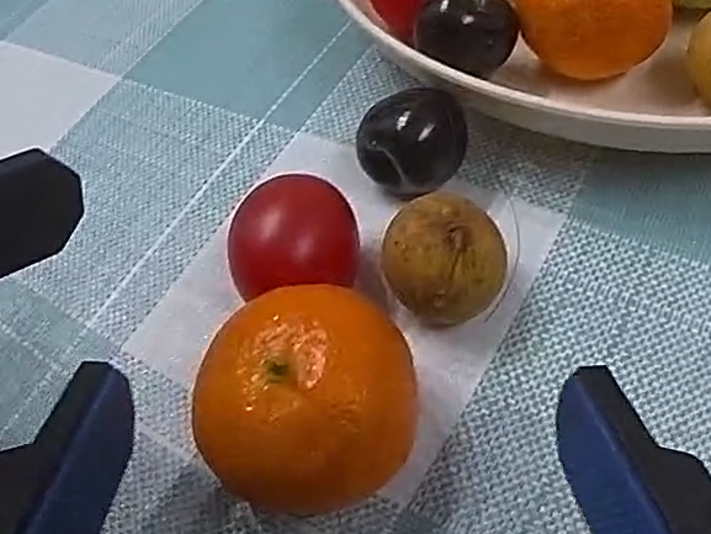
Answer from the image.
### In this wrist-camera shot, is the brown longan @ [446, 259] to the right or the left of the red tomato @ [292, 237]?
right

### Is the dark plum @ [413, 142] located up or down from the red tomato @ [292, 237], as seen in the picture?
up

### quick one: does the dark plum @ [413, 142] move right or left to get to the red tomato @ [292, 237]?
left

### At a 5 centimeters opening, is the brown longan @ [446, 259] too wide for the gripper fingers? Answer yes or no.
no

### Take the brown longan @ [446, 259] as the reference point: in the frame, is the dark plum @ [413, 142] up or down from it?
up

